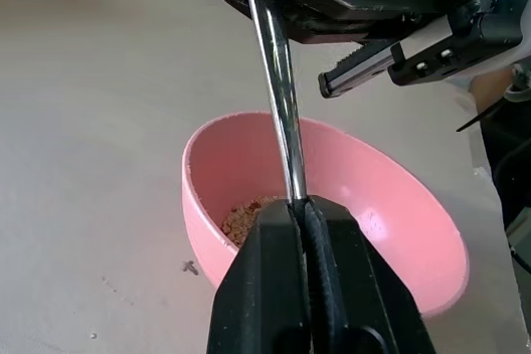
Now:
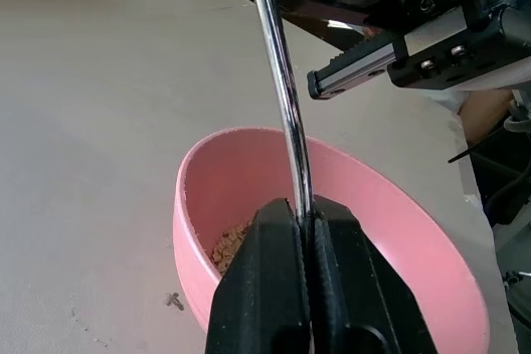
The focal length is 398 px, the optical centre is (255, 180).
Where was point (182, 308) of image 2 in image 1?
[197, 273]
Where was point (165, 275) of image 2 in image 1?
[181, 246]
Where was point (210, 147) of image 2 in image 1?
[213, 130]
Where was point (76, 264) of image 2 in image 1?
[104, 239]
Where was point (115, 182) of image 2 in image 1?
[134, 170]
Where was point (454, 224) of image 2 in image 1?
[460, 196]
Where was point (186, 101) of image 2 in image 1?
[196, 96]
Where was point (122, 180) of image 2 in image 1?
[140, 168]
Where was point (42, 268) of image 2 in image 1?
[75, 242]
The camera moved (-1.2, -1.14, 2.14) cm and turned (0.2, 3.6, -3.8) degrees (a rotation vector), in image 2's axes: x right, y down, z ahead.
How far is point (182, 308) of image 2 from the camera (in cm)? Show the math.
In image 1: (197, 273)
Lens distortion: small
With the camera's turn undone = (197, 273) rotated by (-0.2, -3.6, 3.8) degrees = (165, 271)
Disparity in y = 271 - 308 = -37 px
Pixels from centre = 271 - 180 = 91 px
Depth = (focal length * move down - pixels from centre * move ahead) / disparity = (398 * (-1.14) - 91 * 2.14) / (-37) = (-453.72 - 194.74) / (-37) = -648.46 / (-37) = 17.5 cm
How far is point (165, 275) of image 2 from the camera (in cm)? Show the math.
In image 1: (181, 246)
Lens distortion: small
With the camera's turn undone = (181, 246) rotated by (-0.2, -3.6, 3.8) degrees = (150, 242)
Disparity in y = 242 - 275 = -33 px
Pixels from centre = 242 - 180 = 62 px
Depth = (focal length * move down - pixels from centre * move ahead) / disparity = (398 * (-1.14) - 62 * 2.14) / (-33) = (-453.72 - 132.68) / (-33) = -586.4 / (-33) = 17.8 cm
